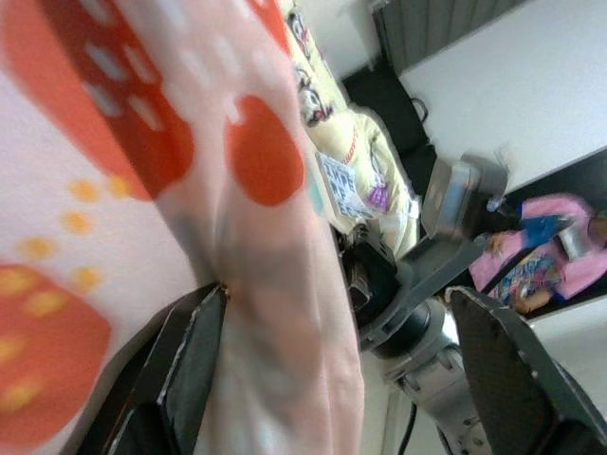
Q: Say how far pixel [111, 320] is from pixel [47, 191].
a: 2.9cm
b: 1.4cm
c: 5.9cm
A: a
Q: How far off is pixel [207, 333] from whoever took this picture?
a: 2.2cm
b: 9.4cm
c: 5.8cm
d: 3.6cm
A: b
Q: Report the depth value at pixel [303, 423].
a: 18.9cm
b: 34.1cm
c: 61.4cm
d: 10.5cm
A: d
Q: For the log: distance between pixel [90, 334] and pixel [207, 333]?
A: 2.5cm.
